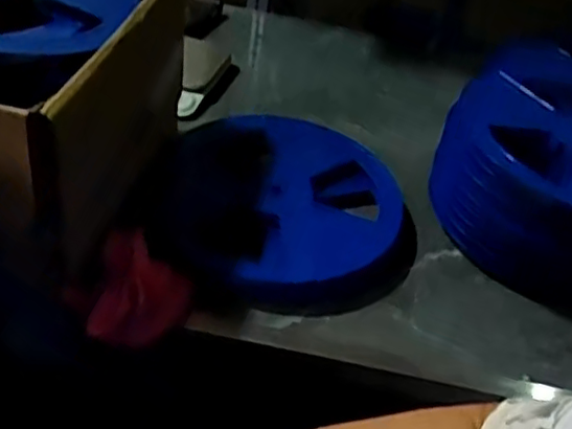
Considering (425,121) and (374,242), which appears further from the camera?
(425,121)

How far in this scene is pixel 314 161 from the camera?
0.912 metres

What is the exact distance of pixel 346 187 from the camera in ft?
2.976

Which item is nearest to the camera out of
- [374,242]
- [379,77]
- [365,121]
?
[374,242]

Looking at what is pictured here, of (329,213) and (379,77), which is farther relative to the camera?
(379,77)

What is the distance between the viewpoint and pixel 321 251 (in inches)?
31.87

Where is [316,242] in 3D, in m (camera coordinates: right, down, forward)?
(0.037, 0.034, 0.823)

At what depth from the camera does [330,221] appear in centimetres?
84.6

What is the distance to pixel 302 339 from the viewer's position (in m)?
0.731

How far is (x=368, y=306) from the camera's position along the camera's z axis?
78.7 cm

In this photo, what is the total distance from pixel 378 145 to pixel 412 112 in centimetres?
9.9

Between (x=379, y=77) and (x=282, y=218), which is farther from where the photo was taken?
(x=379, y=77)

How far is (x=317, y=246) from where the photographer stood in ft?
2.681

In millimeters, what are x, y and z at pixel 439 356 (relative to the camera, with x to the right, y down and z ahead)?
(171, 158, 745)

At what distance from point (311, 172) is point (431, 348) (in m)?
0.287

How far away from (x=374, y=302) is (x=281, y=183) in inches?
7.93

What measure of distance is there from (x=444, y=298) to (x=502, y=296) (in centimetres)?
7.5

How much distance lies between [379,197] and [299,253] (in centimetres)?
15.6

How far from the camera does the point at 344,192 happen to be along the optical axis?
903mm

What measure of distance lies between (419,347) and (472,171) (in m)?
0.213

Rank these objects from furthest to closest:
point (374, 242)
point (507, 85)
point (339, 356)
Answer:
1. point (507, 85)
2. point (374, 242)
3. point (339, 356)

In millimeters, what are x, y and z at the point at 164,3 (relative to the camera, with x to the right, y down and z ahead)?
(-145, -251, 795)

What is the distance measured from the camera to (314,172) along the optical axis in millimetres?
903
